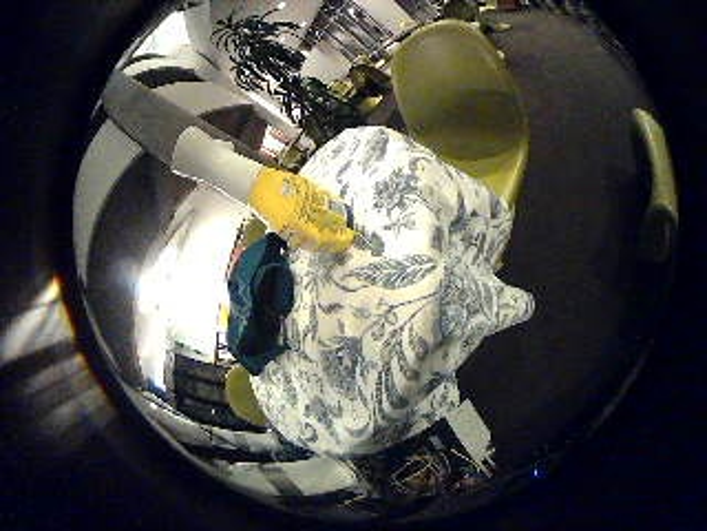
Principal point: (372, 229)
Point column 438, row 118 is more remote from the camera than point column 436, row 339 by 355 mm.
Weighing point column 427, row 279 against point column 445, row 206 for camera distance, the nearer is point column 427, row 279.
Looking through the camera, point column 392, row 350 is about 128 mm away.
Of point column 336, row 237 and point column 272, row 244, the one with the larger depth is point column 272, row 244.
